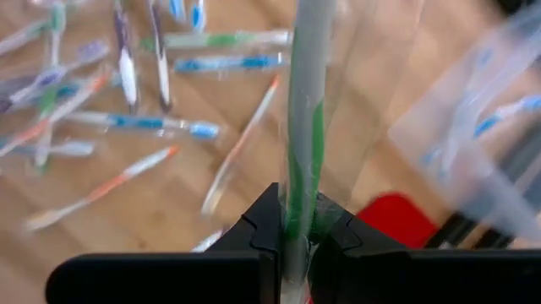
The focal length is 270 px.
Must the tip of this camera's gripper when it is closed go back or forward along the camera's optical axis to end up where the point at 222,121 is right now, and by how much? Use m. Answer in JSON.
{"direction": "forward", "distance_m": 0.219}

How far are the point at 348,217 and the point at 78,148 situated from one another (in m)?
0.332

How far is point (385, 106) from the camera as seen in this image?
0.349 metres

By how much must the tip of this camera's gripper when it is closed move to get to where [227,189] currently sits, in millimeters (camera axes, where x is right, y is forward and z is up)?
(-60, 223, -29)

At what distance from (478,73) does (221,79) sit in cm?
33.5

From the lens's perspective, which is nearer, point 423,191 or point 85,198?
point 85,198

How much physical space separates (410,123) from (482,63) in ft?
0.416

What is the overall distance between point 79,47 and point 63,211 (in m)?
0.188

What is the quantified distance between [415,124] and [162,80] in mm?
317

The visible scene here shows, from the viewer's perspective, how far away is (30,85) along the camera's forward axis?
0.300 m

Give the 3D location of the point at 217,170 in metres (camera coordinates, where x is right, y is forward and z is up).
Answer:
(-0.061, 0.330, -0.024)

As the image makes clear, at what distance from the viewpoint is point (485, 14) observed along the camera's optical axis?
1.172 feet

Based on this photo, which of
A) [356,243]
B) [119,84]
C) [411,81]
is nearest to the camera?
[356,243]

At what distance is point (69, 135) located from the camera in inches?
12.08

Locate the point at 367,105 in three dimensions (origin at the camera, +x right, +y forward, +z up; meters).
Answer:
(0.124, 0.345, 0.056)

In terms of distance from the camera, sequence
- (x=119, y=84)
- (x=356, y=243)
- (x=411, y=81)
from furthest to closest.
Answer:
(x=411, y=81) > (x=119, y=84) > (x=356, y=243)

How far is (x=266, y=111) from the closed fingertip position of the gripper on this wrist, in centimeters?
23.0

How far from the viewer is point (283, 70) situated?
33.1 cm

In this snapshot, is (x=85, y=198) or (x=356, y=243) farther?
(x=85, y=198)

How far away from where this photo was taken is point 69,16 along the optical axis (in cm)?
30.6

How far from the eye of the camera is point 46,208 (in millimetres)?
311

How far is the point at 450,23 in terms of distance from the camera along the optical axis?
1.160ft

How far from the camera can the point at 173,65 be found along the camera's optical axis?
1.042ft

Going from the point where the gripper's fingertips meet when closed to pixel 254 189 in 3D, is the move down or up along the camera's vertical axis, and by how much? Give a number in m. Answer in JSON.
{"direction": "down", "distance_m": 0.030}

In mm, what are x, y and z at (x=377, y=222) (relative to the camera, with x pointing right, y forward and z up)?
(139, 352, -94)

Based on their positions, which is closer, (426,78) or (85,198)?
(85,198)

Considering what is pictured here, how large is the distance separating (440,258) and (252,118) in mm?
301
